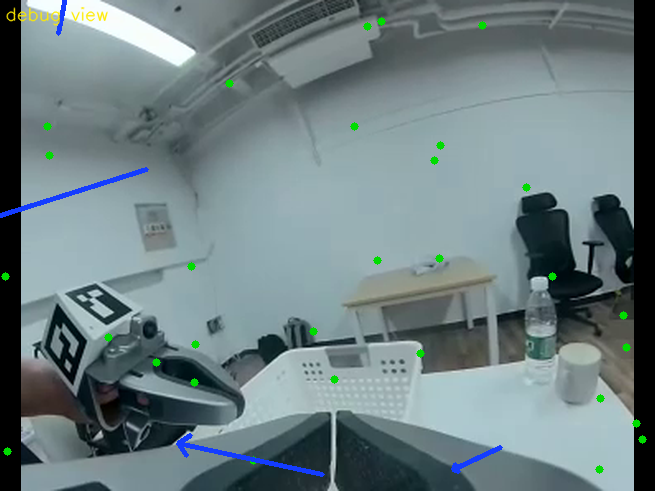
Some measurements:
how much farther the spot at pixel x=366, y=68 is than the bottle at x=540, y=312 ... 205 cm
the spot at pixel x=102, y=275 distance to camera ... 190 cm
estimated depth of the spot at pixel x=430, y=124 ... 228 cm
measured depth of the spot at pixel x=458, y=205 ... 224 cm
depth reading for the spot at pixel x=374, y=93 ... 243 cm
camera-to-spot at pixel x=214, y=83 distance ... 231 cm
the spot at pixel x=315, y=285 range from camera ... 274 cm
